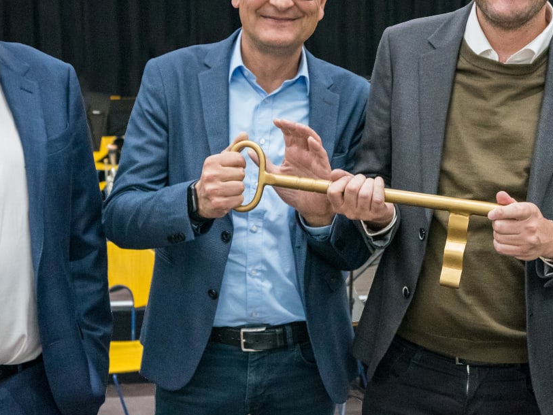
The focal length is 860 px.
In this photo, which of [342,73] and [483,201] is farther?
[342,73]

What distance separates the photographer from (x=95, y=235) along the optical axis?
6.17 feet

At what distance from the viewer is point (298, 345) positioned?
1.93 m

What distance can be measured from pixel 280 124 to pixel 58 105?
0.49 meters

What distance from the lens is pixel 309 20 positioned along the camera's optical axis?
1.89 meters

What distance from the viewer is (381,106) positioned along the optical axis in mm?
1831

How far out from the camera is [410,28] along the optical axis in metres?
1.85

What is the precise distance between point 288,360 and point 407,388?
289 millimetres

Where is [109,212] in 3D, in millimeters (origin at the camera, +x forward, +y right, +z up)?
(1901, -357, -12)

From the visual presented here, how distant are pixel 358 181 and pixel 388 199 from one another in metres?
0.07

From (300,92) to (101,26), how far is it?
8.15 m

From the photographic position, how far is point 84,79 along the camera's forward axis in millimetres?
9825

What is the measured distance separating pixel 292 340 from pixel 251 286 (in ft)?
0.49

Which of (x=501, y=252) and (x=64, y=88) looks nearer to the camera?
(x=501, y=252)

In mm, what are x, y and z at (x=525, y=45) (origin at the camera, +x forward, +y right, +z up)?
(1758, 518, 337)

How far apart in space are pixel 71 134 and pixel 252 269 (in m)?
0.48

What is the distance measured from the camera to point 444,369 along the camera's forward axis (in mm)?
1739

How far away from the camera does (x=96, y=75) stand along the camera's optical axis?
9853mm

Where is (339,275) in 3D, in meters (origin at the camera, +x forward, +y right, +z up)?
(1.96, 0.15, -0.15)

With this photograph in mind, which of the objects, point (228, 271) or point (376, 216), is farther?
point (228, 271)

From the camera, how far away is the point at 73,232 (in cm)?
185
